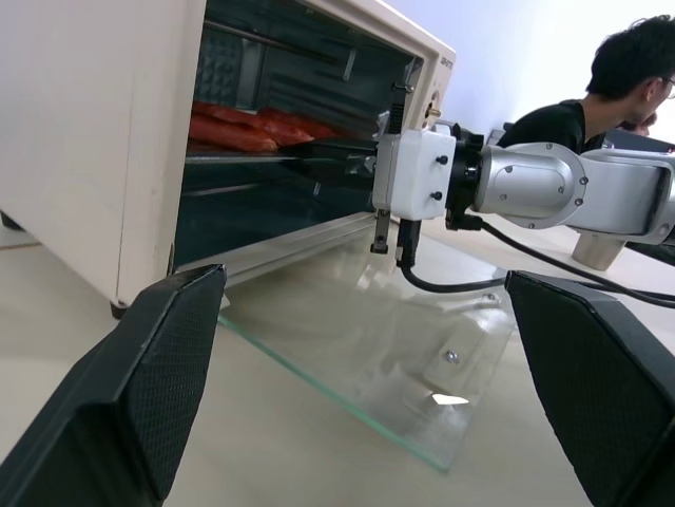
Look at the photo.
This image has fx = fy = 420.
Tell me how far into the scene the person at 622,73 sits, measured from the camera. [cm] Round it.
96 cm.
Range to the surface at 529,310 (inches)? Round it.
4 in.
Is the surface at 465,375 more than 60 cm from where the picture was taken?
No.
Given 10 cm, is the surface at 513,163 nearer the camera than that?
No.
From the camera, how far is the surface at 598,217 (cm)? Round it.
27 cm.
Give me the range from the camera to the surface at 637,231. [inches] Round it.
11 in.
